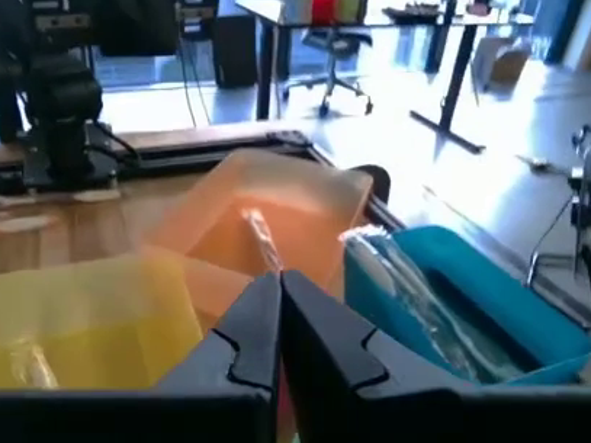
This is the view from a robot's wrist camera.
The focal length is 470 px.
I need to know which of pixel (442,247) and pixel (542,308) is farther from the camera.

pixel (442,247)

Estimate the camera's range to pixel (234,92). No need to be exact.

3.5 m

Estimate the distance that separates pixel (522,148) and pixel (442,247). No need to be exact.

3.0 m

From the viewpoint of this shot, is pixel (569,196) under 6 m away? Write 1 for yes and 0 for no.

1

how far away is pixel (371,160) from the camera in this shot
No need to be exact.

2.9 m

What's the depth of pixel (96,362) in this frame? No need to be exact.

0.4 m

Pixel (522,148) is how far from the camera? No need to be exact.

3.2 m

